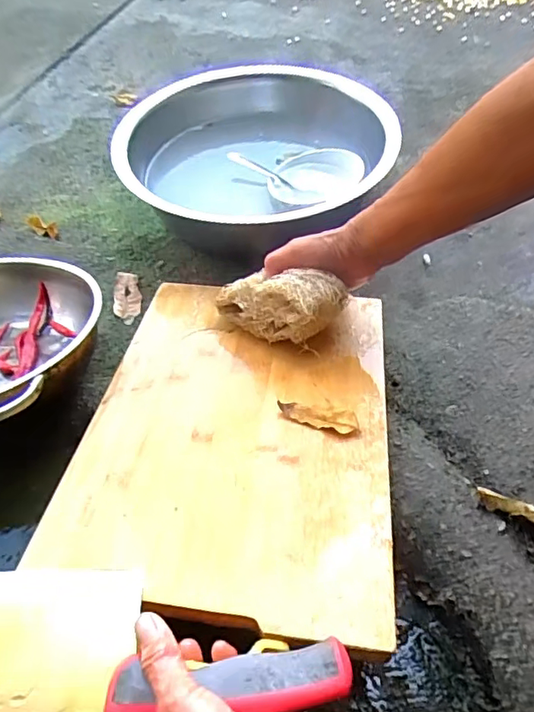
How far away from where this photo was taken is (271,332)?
1.750 feet

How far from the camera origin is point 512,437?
20.53 inches

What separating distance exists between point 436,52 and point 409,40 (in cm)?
7.4

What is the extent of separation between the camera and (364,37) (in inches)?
41.33

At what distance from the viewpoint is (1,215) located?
0.766m

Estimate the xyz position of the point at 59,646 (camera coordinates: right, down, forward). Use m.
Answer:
(-0.123, 0.173, 0.321)

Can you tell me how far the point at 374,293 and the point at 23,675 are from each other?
0.518m

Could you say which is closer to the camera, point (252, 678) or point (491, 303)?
point (252, 678)

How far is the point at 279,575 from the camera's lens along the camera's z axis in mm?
372

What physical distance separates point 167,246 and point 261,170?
0.533 feet

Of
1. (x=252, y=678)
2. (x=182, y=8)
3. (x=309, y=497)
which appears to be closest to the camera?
(x=252, y=678)

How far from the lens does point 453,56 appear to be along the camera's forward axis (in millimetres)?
1004

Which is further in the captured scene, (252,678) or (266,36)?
(266,36)

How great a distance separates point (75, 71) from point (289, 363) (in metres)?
0.808

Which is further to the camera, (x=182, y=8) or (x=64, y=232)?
(x=182, y=8)

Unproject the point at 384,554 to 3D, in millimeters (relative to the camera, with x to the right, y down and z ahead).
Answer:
(83, 141, 382)

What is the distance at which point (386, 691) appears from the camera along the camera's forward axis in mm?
392

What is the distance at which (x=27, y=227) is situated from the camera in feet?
2.437

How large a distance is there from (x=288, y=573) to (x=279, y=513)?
0.048 meters

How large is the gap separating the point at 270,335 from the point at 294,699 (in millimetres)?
316

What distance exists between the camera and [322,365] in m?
0.533

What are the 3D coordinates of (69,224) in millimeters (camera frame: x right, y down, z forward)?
(-278, -186, 759)

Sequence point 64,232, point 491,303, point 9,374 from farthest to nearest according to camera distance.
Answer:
point 64,232, point 491,303, point 9,374
